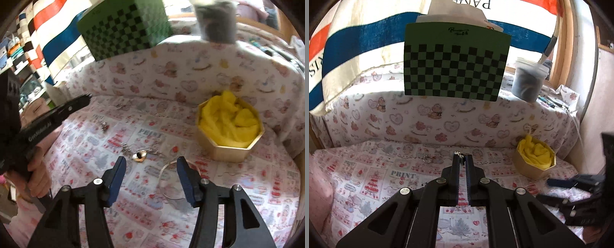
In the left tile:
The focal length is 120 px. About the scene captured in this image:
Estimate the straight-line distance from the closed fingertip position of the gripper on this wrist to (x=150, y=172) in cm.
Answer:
6.0

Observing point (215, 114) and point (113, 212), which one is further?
point (215, 114)

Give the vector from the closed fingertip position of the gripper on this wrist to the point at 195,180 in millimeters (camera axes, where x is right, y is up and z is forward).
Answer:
(31, -2, -53)

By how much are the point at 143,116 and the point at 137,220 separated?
0.699 feet

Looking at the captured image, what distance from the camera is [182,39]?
16.3 centimetres

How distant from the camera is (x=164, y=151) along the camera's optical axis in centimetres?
19.7

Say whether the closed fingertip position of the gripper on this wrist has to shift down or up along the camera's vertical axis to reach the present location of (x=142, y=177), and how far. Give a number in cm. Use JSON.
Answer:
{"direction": "down", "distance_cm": 4.2}

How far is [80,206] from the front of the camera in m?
0.157

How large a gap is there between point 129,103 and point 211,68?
22.6cm

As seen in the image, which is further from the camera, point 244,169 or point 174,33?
point 174,33

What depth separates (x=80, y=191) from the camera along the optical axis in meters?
0.062

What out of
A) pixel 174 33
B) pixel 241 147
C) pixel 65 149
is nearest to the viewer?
pixel 241 147

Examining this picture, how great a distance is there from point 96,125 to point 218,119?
28.7 centimetres

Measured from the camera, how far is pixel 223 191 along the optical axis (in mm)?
63

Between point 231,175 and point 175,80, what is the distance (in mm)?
206

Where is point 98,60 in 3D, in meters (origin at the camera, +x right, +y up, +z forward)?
(-0.136, 0.172, 0.237)

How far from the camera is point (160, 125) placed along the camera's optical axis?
23.8cm

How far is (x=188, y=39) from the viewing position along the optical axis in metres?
0.157

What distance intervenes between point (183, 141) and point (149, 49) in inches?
7.35

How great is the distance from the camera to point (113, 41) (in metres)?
0.175

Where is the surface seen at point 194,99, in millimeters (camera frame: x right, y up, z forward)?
(94, 64, 242)

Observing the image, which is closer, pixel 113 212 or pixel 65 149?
pixel 113 212

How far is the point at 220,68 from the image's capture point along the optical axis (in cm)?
15.5

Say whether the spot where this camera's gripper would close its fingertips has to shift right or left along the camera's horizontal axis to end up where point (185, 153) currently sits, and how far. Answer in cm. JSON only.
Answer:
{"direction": "right", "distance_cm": 5.6}

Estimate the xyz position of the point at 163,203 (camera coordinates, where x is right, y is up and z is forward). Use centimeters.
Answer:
(1.8, -10.7, 14.2)

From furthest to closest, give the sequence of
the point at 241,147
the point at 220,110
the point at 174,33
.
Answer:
the point at 174,33 > the point at 220,110 > the point at 241,147

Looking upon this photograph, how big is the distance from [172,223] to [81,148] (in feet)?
0.828
